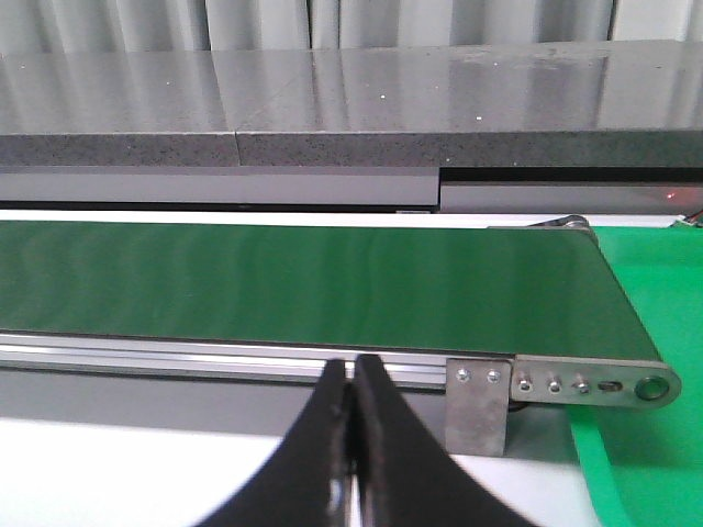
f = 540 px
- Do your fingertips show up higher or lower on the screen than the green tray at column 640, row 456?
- higher
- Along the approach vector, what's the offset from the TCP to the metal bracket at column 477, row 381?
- 15.3cm
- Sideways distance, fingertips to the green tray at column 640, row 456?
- right 16.2cm
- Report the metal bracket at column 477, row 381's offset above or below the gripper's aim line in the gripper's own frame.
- down 9.8cm
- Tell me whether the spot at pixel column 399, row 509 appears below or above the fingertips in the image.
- below
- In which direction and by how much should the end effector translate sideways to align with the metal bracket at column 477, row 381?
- right 6.6cm
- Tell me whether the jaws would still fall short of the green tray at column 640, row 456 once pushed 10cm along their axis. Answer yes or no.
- yes
